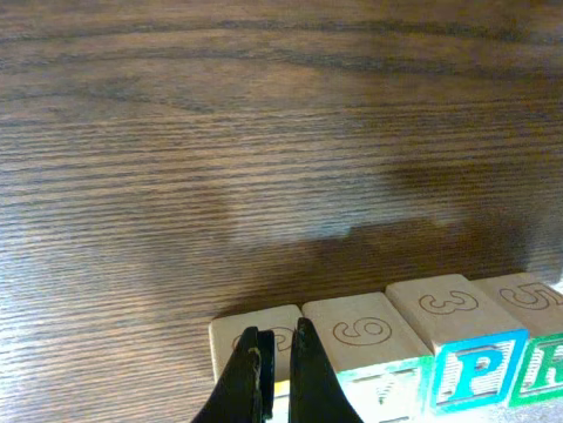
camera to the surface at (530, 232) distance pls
14.1 cm
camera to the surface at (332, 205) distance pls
11.6 cm
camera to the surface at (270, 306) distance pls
12.5 cm
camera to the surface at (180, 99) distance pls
9.4 cm
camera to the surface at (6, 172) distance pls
9.1 cm
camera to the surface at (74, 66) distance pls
8.6 cm
